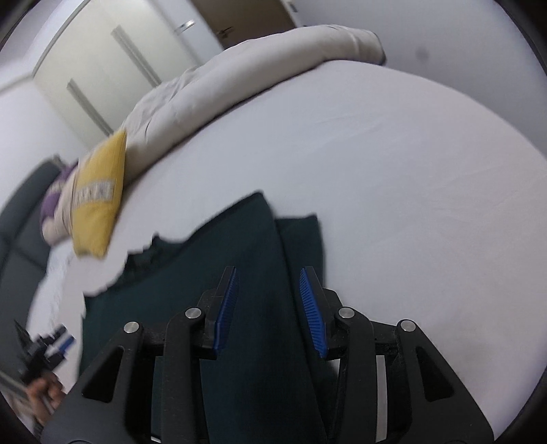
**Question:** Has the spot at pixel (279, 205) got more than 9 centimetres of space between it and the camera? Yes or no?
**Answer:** yes

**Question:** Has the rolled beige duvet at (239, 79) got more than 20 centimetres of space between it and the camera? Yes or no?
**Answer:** yes

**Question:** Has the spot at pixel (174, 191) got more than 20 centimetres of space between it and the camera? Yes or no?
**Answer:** yes

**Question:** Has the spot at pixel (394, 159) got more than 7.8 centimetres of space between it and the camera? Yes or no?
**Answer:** yes

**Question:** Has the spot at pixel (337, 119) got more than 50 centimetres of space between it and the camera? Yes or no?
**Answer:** no

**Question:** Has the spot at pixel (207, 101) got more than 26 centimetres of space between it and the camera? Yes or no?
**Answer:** yes

